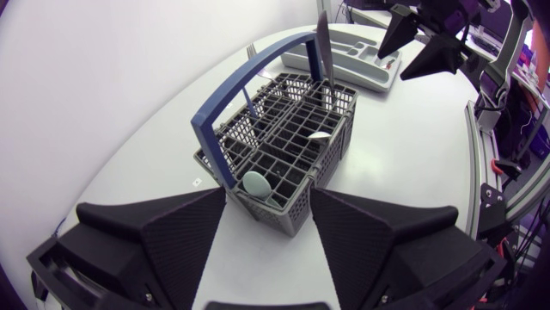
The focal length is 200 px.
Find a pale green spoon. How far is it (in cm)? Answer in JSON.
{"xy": [256, 182], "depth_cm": 17.8}
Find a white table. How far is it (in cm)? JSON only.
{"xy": [412, 164], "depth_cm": 28.8}
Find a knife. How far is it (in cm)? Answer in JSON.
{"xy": [324, 43], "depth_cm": 22.8}
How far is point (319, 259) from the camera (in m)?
0.232
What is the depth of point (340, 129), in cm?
23.3
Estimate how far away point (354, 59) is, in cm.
48.0
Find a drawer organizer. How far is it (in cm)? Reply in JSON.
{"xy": [352, 56], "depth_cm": 48.3}
